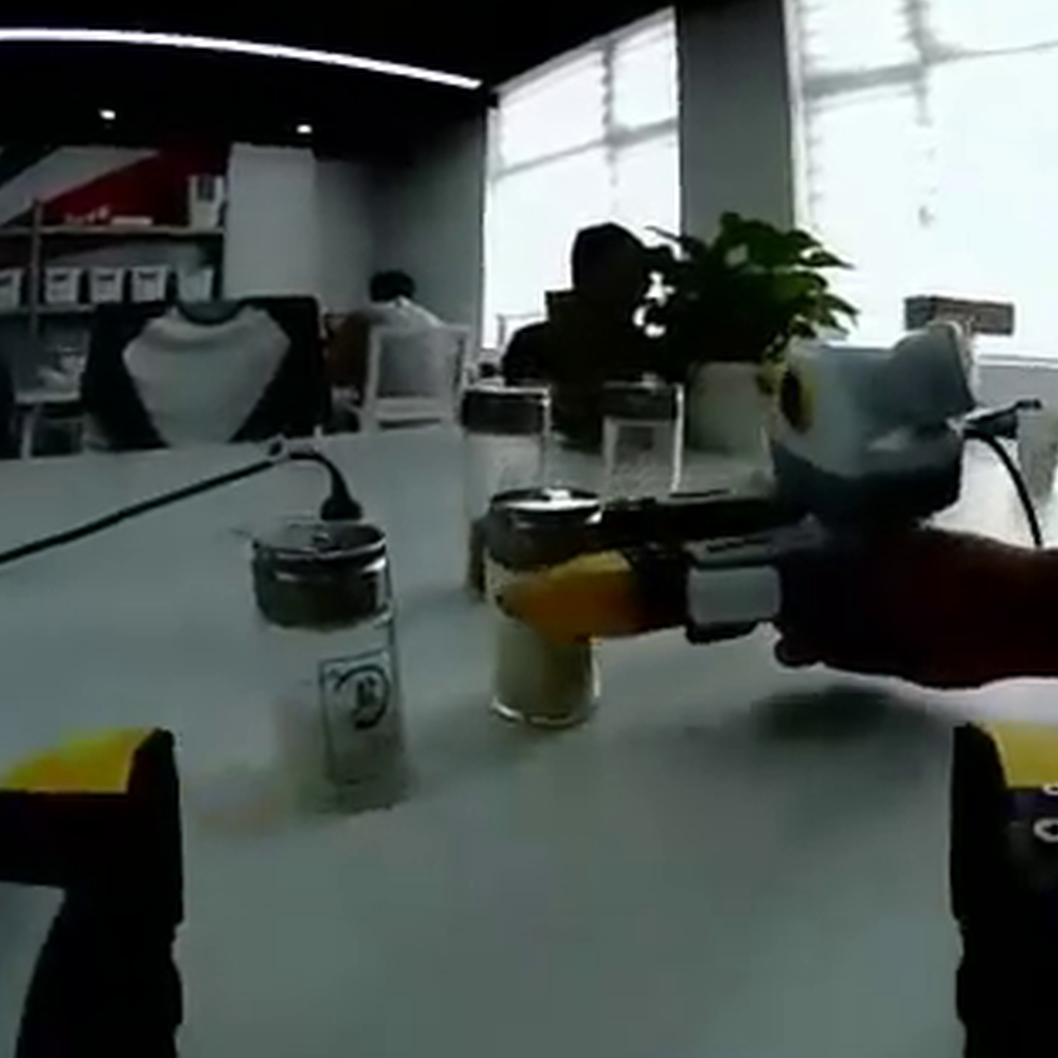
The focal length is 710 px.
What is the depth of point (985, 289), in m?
2.160
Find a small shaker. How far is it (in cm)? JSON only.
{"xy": [505, 414], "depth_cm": 40.4}
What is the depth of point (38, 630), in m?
0.300
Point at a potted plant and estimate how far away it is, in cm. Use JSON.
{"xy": [745, 292], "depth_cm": 100.1}
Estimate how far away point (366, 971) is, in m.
0.129
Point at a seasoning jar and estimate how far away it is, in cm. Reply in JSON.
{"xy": [319, 566], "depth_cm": 19.4}
